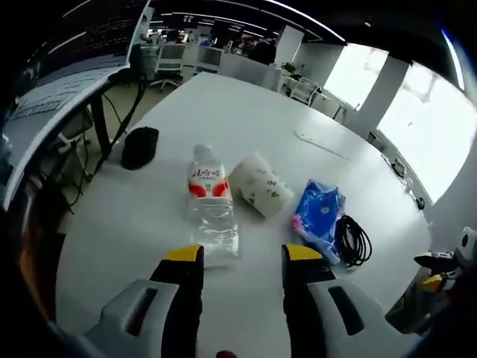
Dragging both straight at the camera, does the thin white strip reach it after the tipped paper cup? yes
If an object sitting exactly at the photo's centre swapped places with the blue tissue packet located at (320, 215), which way would the blue tissue packet located at (320, 215) move, left or right? left
If the two objects were actually the same size, which would look smaller in the image, the blue tissue packet located at (320, 215) or the thin white strip? the thin white strip
If a printer prints this photo starting from its top edge, which of the blue tissue packet located at (320, 215) or the thin white strip gets printed first? the thin white strip
